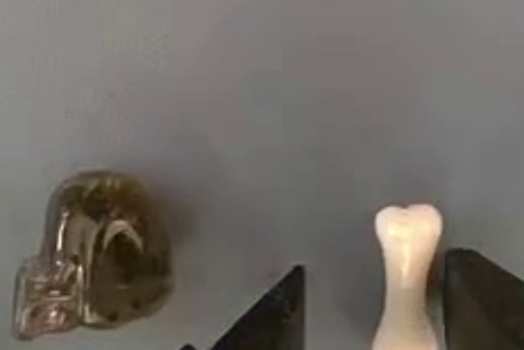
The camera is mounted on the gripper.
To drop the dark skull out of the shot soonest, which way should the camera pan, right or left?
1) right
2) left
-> 1)
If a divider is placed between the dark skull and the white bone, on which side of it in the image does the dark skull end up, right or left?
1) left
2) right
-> 1)
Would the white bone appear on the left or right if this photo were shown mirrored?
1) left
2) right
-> 1)
